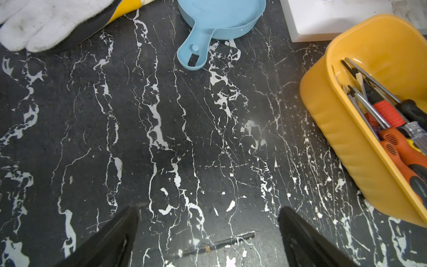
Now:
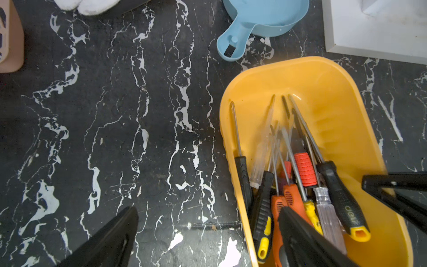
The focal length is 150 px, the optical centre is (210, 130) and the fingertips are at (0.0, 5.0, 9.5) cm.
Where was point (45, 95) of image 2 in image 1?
[3, 142]
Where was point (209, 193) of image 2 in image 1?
[196, 212]
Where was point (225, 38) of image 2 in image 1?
[186, 48]
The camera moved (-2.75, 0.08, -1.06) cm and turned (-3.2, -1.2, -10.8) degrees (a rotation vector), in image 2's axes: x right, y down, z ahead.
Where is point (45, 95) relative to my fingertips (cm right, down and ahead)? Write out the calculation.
Same point in image 1: (3, 142)
Lens distortion: small
Corrected for the turn = (3, 142) rotated by (3.2, 1.2, 10.8) degrees = (13, 96)
Disparity in x = 13 − 45 = -32 px
Pixels from centre = 13 − 210 = -197 px
Depth = (focal length × move right − pixels from centre × move ahead) / disparity = (150 × (-2.75) − (-197) × (-1.06)) / (-32) = (-412.5 − 208.82) / (-32) = -621.32 / (-32) = 19.4 cm
Right of the camera ≈ -21.5 cm
Down from the camera ≈ -4.3 cm
From the fingertips = (right, down, depth) − fingertips = (-21.5, -4.3, 19.4) − (0.0, 5.0, 9.5) = (-21.5, -9.3, 9.9) cm
If I closed now, would that point be between the fingertips? no
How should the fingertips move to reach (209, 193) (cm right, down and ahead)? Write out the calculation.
Same point in image 1: (196, 212)
Lens distortion: small
Corrected for the turn = (196, 212) rotated by (3.2, 1.2, 10.8) degrees = (186, 198)
Disparity in x = 186 − 209 = -23 px
Pixels from centre = 186 − 210 = -24 px
Depth = (focal length × move right − pixels from centre × move ahead) / disparity = (150 × (-2.75) − (-24) × (-1.06)) / (-23) = (-412.5 − 25.44) / (-23) = -437.94 / (-23) = 19.0 cm
Right of the camera ≈ -0.1 cm
Down from the camera ≈ 7.5 cm
From the fingertips = (right, down, depth) − fingertips = (-0.1, 7.5, 19.0) − (0.0, 5.0, 9.5) = (-0.1, 2.5, 9.5) cm
If I closed now, would that point be between the fingertips? no
